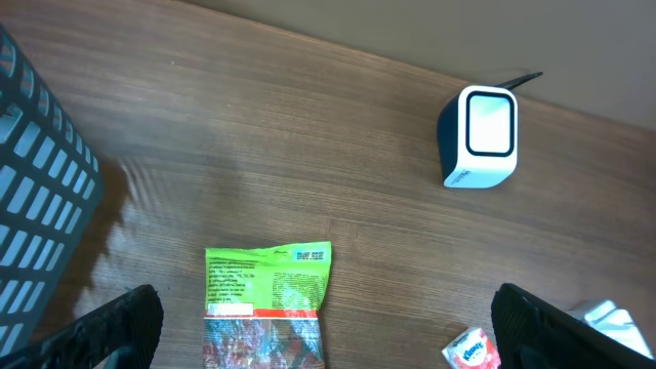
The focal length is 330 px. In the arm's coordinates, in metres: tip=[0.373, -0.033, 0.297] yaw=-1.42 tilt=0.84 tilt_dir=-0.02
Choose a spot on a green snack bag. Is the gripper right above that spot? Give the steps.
Green snack bag: at (269, 298)
Going straight down, the gripper lands at: (276, 310)
Offset right in the picture ≈ -0.008 m
Offset up in the picture ≈ 0.012 m
Picture right, in the arm's axes = (cos(yaw), sin(yaw)) = (cos(-1.42), sin(-1.42)) = (0.150, -0.989)
Picture up, in the arm's axes = (-sin(yaw), cos(yaw)) = (0.989, 0.150)
Move = offset right × picture right + offset up × picture up = -0.008 × (0.150, -0.989) + 0.012 × (0.989, 0.150) = (0.011, 0.010) m
Target = tip + move = (0.373, -0.033) + (0.011, 0.010) = (0.384, -0.023) m
Length of the move = √(0.011² + 0.010²) = 0.015 m
Lined up (within 0.02 m)? 0.015 < 0.02, so yes
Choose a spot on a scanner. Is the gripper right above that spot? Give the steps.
Scanner: at (481, 135)
Going straight down, the gripper lands at: (276, 310)
Offset right in the picture ≈ 0.247 m
Offset up in the picture ≈ 0.213 m
Picture right, in the arm's axes = (cos(yaw), sin(yaw)) = (cos(-1.42), sin(-1.42)) = (0.150, -0.989)
Picture up, in the arm's axes = (-sin(yaw), cos(yaw)) = (0.989, 0.150)
Move = offset right × picture right + offset up × picture up = 0.247 × (0.150, -0.989) + 0.213 × (0.989, 0.150) = (0.248, -0.212) m
Target = tip + move = (0.373, -0.033) + (0.248, -0.212) = (0.621, -0.245) m
Length of the move = √(0.248² + (-0.212)²) = 0.326 m
Lined up (within 0.02 m)? 0.326 ≥ 0.02, so no
